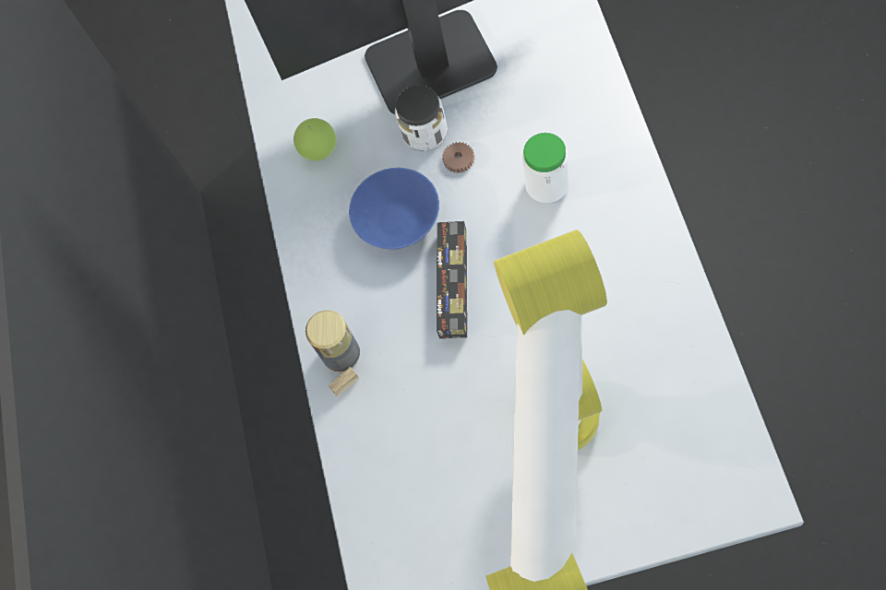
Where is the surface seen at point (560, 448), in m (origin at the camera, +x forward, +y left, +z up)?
(1.170, -0.129, -0.169)

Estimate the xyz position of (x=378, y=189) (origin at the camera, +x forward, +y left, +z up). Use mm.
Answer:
(1895, 114, 188)

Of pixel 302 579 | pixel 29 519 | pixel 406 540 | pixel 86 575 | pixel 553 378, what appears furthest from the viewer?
pixel 302 579

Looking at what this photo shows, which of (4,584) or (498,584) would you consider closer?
(498,584)

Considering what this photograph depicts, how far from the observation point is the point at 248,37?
209.3cm

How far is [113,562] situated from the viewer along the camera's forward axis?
1653mm

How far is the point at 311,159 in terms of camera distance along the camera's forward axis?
1.932 meters

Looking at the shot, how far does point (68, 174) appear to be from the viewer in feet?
6.433

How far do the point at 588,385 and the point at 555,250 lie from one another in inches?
17.24

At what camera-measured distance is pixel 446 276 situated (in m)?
1.792

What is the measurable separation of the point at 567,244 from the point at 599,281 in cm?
5.4

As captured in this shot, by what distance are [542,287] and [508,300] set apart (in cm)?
6.5

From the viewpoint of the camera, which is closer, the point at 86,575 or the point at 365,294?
the point at 86,575

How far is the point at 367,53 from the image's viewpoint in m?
2.028

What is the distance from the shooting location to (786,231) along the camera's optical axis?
9.006ft

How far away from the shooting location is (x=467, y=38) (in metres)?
2.012

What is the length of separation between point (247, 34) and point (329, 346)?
29.60 inches
